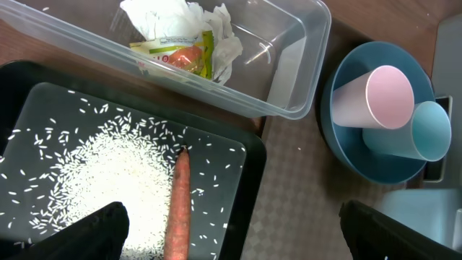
The blue plate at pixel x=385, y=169 lies to the gripper's right.
